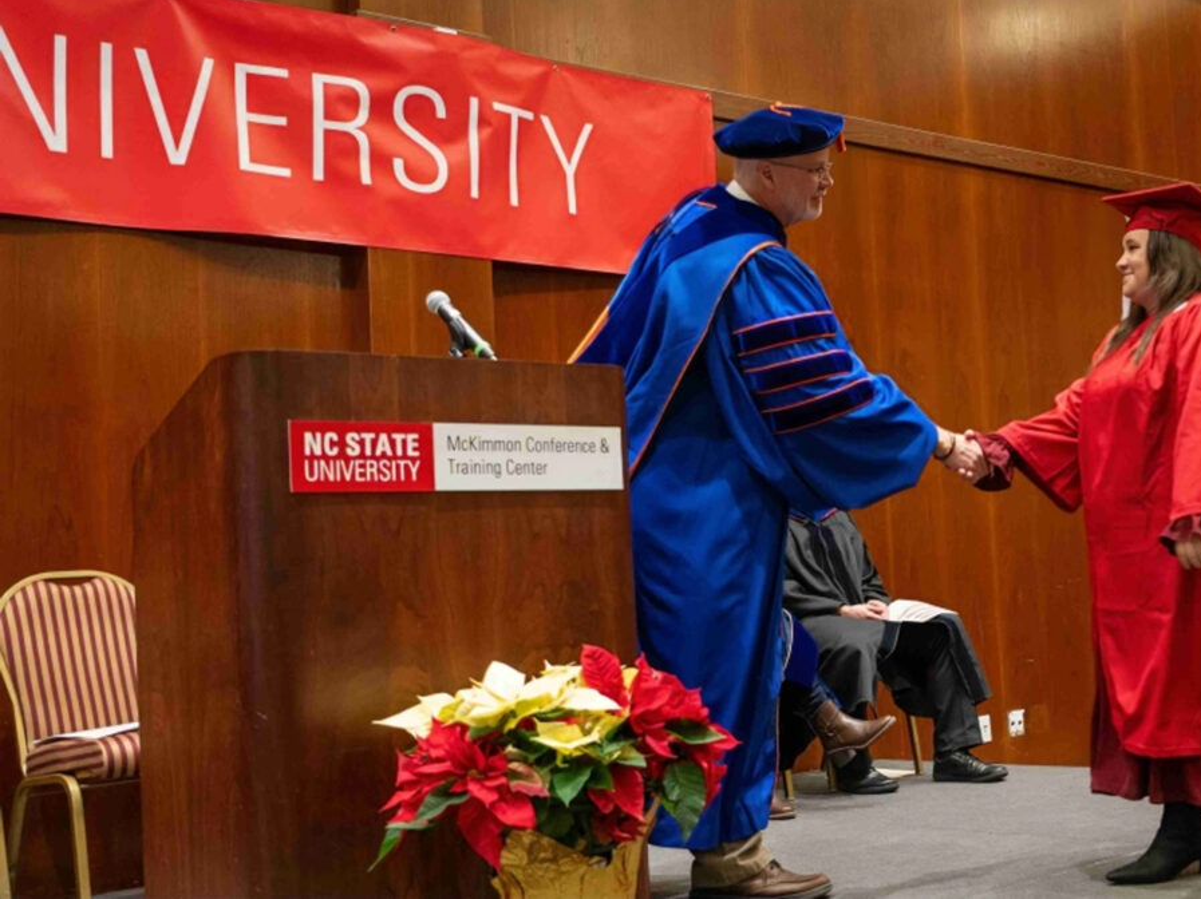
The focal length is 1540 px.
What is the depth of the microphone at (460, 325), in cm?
227.3
